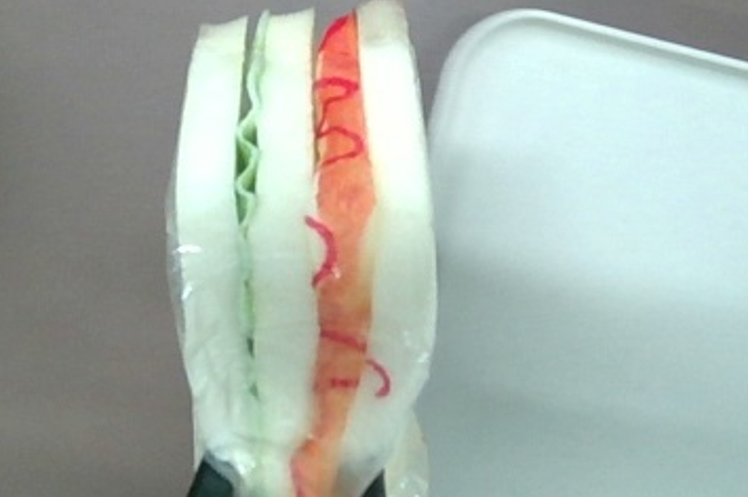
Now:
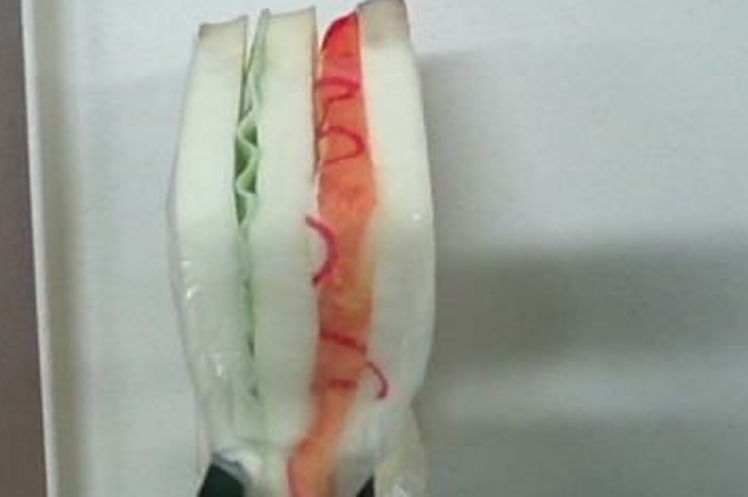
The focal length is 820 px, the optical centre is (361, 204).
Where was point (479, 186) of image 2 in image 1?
[685, 320]
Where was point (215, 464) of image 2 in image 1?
on the gripper
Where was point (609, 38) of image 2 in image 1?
out of view
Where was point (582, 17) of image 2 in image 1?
out of view
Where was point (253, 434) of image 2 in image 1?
moved
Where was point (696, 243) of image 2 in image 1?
out of view
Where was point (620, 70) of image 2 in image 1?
out of view
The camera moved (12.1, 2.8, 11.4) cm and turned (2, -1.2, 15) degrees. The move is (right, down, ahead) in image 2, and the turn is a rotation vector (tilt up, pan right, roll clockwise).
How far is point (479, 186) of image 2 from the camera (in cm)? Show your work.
Match in image 1: (685, 320)
Lens distortion: small
With the camera's turn undone = (685, 320) rotated by (-2, 1.2, -15) degrees = (729, 259)
Shift in x = 729 - 479 = 250 px
Pixels from centre = 729 - 361 = 368 px
Depth = (focal length * move right - pixels from centre * move ahead) / shift = (820 * 12.1 - 368 * 11.4) / 250 = (9922 - 4195.2) / 250 = 5726.8 / 250 = 22.9 cm
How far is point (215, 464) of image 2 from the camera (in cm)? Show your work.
Match in image 1: it moves with the camera, so can't triangulate
Depth: about 14.1 cm
